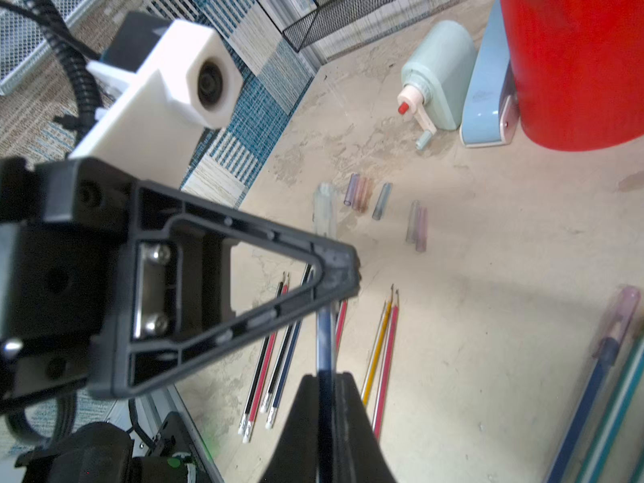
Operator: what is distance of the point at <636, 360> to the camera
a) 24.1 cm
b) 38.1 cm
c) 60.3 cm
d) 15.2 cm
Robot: d)
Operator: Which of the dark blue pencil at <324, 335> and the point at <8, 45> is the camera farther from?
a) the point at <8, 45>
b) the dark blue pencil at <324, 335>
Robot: a)
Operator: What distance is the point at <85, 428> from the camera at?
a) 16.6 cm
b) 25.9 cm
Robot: b)
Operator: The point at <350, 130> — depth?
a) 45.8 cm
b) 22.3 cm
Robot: a)
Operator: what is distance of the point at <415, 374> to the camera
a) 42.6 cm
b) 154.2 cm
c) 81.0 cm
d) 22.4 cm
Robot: d)
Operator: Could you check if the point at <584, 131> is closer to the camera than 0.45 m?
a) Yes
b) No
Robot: a)
